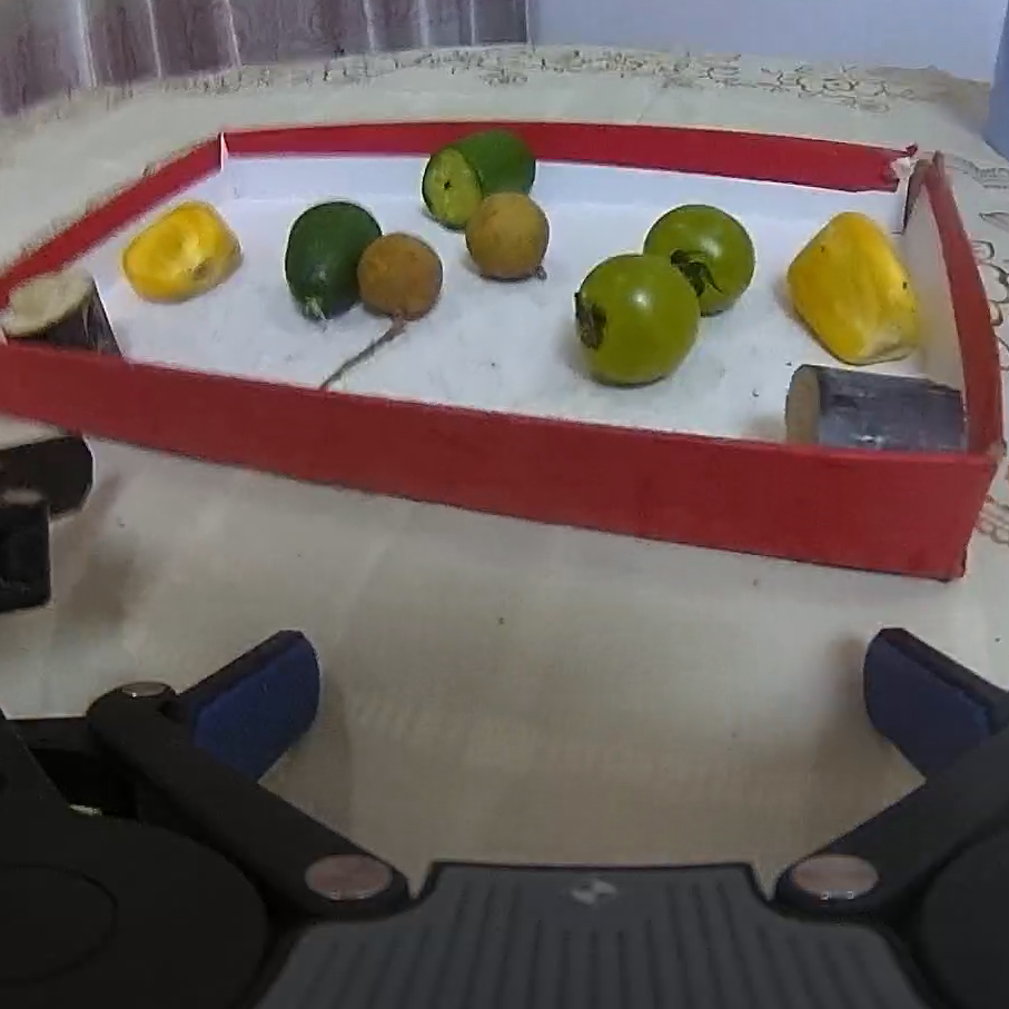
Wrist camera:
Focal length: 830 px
From where this photo was taken, how far away is the red tray seen at column 836, row 507?
161 millimetres

Before the grasp: does the green tomato seen at column 637, row 316 fit within a 20 millimetres grip aperture? Return a boolean.
False

